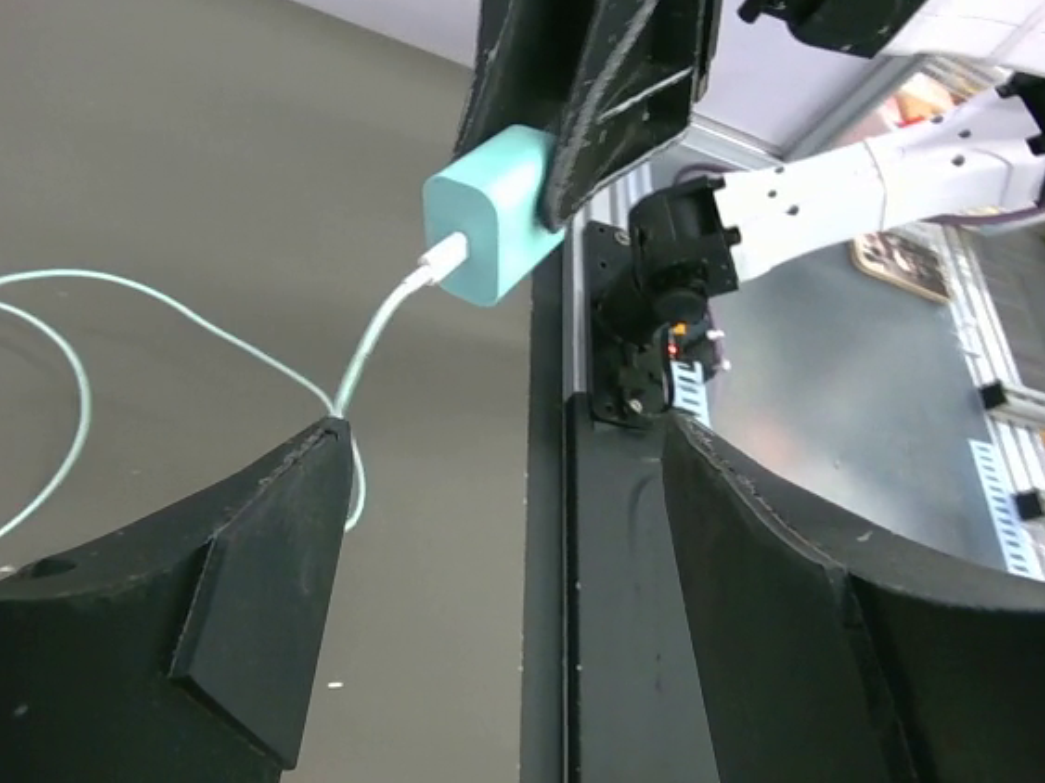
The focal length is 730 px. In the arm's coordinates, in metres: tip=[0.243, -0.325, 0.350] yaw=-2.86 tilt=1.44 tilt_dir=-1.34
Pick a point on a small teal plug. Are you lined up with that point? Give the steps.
Small teal plug: pixel (483, 195)
Going straight down, the gripper lands at: (301, 658)
Error right in the picture ≈ -0.001 m
Error up in the picture ≈ 0.078 m
Picture right, in the arm's axes = (cos(yaw), sin(yaw)) = (cos(-2.86), sin(-2.86)) = (-0.961, -0.278)
Picture up, in the arm's axes = (-sin(yaw), cos(yaw)) = (0.278, -0.961)
Move = error right · picture right + error up · picture up = -0.001 · (-0.961, -0.278) + 0.078 · (0.278, -0.961) = (0.023, -0.075) m
New position = tip + move = (0.243, -0.325) + (0.023, -0.075) = (0.266, -0.400) m
Length of the move = √(0.023² + (-0.075)²) = 0.078 m
Lined up (within 0.02 m)? 0.078 ≥ 0.02, so no
